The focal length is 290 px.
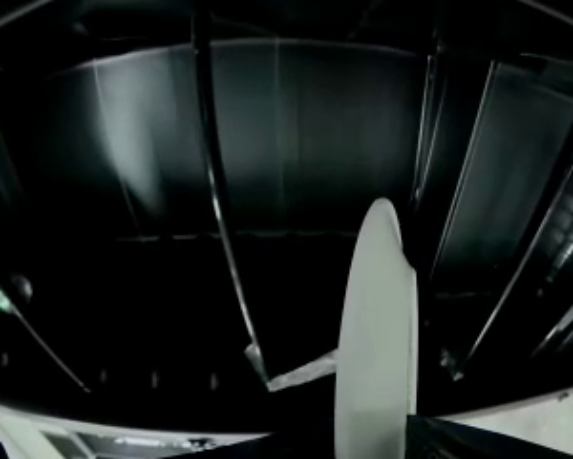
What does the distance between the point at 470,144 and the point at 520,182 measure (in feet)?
0.261

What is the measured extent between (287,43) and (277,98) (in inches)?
2.56

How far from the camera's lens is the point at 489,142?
0.745 feet

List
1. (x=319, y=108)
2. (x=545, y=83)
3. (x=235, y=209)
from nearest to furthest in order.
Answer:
(x=545, y=83) < (x=319, y=108) < (x=235, y=209)

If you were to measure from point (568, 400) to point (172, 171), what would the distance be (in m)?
0.703

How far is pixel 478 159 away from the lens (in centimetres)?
23.9

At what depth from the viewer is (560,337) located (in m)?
0.217

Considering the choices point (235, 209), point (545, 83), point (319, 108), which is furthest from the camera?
point (235, 209)

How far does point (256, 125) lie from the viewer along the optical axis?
0.376 metres

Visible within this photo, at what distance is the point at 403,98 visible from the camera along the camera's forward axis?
1.110 feet

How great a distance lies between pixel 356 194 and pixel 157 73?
30.2 centimetres

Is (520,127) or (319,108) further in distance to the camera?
(319,108)

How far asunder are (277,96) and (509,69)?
254 mm

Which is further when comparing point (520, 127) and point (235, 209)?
point (235, 209)

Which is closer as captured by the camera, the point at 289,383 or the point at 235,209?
the point at 289,383

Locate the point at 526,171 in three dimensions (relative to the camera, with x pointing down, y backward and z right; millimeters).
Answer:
(-72, -233, 240)

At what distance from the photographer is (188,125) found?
1.257 feet

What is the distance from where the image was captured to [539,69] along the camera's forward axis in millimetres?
136

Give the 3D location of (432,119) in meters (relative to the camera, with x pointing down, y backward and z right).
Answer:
(-0.148, -0.332, 0.176)

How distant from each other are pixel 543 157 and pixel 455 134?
9.8 cm

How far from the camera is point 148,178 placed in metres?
0.426

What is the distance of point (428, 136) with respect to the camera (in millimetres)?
346

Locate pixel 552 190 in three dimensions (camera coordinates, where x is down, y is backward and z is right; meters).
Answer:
(-0.031, -0.125, 0.153)
